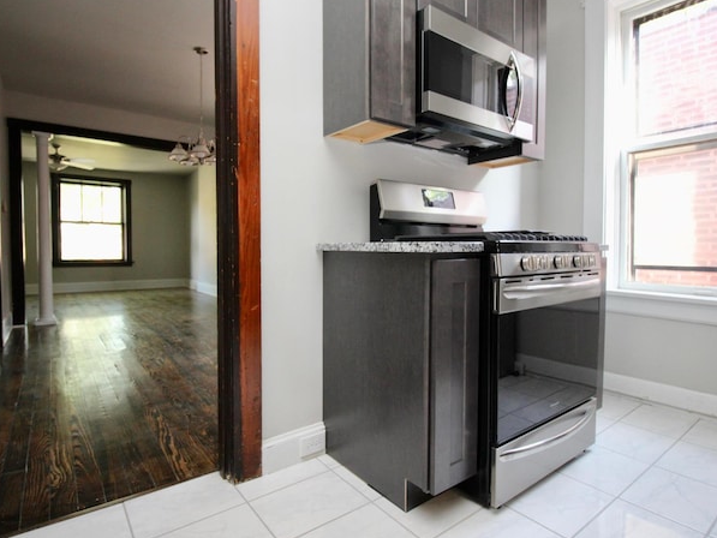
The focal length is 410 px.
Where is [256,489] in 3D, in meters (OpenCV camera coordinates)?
(-0.37, 0.79, 1.47)

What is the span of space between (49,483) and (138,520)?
1.57 feet

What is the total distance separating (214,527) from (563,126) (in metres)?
2.88

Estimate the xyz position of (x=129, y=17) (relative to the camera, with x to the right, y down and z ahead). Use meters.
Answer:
(-1.79, -1.97, 3.22)

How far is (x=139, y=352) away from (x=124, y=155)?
499cm

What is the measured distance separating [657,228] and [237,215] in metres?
2.38

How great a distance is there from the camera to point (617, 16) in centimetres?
249

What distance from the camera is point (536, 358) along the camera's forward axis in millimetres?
1508

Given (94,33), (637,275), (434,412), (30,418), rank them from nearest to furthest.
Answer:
(434,412) → (30,418) → (637,275) → (94,33)

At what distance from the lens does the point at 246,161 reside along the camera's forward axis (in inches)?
58.8

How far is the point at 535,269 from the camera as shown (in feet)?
4.60

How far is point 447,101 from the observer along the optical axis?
1.61 metres

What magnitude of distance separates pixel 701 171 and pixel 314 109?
7.00ft

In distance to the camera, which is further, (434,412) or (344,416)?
(344,416)

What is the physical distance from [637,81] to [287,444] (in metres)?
2.81

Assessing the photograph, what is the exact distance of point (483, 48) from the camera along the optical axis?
5.72 ft

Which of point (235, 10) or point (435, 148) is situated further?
point (435, 148)

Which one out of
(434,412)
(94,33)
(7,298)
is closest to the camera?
(434,412)

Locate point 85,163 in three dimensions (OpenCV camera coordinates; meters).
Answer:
(-3.94, -1.52, 5.93)

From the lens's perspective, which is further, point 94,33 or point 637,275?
point 94,33

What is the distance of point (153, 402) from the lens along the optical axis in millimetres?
2302

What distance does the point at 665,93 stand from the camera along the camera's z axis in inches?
94.4

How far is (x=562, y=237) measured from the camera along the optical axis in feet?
5.44
